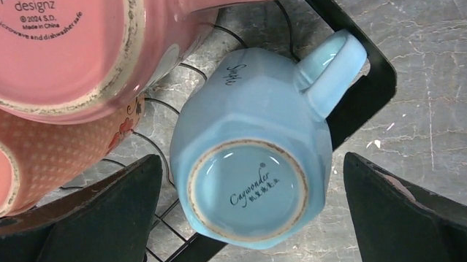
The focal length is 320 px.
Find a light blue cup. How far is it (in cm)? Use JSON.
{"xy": [251, 144], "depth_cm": 11.5}
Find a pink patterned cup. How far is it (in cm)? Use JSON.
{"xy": [12, 157], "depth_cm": 13.1}
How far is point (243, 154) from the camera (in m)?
0.12
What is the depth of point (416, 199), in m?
0.09
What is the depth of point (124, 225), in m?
0.11
